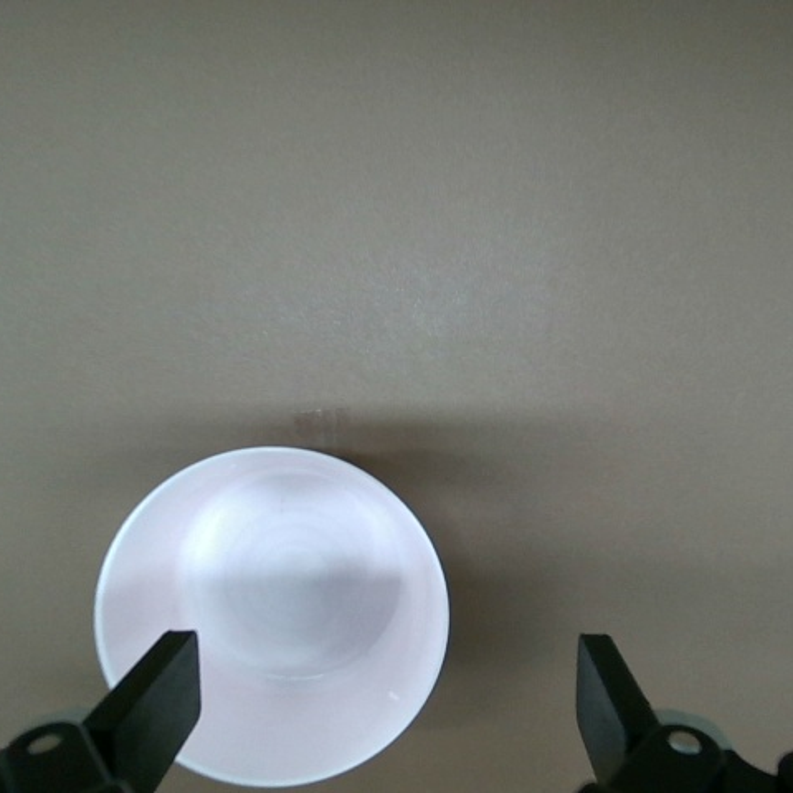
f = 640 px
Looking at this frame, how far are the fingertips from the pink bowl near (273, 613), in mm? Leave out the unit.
112

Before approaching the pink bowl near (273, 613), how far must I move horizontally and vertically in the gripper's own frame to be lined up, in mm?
left: 54 / down: 31

